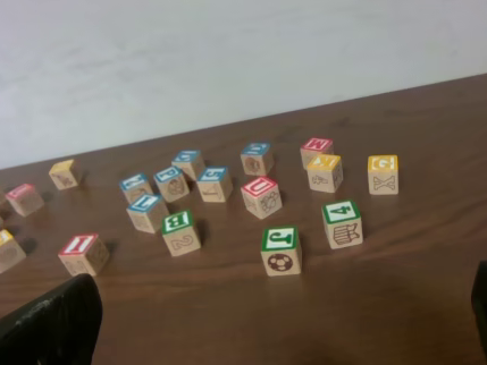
**Would moving the gripper 40 cm in its pointing direction leave it still before the blue-lettered cube at (x=148, y=210)?**
no

**From the tips of the fingers, how far forward along the approach axis is the yellow-faced cube at (x=324, y=166)? In centimetres, please.**
29.4 cm

**The blue-lettered cube at (x=148, y=210), relative to the gripper: left side or right side?**
left

**Gripper needs to go left or right to reach the yellow-faced cube at (x=324, y=166)?**
right

